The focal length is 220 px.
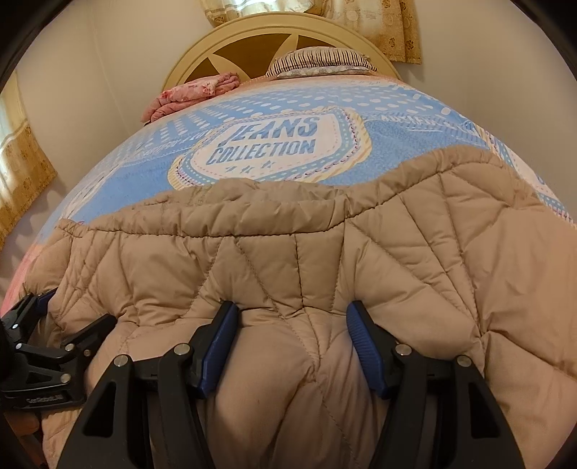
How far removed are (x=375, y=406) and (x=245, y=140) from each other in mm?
393

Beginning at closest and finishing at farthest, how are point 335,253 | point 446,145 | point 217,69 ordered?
point 335,253 < point 446,145 < point 217,69

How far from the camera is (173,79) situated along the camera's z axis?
46.46 inches

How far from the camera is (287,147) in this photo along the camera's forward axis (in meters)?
0.304

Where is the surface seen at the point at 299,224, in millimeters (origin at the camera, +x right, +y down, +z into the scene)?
(4, -13, 118)

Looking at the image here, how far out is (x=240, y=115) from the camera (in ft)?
1.572

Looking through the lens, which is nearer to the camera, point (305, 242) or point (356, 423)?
point (356, 423)

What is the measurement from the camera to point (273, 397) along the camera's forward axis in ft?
0.229

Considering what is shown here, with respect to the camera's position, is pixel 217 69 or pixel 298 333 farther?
pixel 217 69

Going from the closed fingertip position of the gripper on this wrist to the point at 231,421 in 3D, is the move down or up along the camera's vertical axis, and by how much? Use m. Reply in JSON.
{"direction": "down", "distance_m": 0.025}

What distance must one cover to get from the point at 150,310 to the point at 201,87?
1.240 meters

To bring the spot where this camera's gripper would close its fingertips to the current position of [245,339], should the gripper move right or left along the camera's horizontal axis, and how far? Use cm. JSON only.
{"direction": "left", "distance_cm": 2.2}

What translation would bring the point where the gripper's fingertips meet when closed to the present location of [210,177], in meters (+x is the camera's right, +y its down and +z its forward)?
(-0.114, -0.134, 0.153)

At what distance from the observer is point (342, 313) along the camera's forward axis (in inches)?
4.31

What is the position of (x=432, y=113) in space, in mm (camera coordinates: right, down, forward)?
(327, -311, 365)

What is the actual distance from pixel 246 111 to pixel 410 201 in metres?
0.548

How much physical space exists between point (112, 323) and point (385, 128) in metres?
0.414

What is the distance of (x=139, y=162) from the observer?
427 millimetres

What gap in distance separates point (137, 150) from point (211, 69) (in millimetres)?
1186

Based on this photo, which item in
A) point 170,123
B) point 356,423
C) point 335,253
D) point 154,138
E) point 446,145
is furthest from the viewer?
point 170,123

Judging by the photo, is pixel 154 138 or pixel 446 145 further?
pixel 154 138

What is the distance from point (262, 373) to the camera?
7.6 cm

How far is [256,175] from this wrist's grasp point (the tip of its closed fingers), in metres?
0.189

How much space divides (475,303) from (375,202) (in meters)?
0.081

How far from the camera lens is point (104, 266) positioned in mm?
118

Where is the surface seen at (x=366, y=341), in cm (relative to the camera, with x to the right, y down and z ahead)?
(3.0, 3.7, 7.9)

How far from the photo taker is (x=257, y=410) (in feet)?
0.211
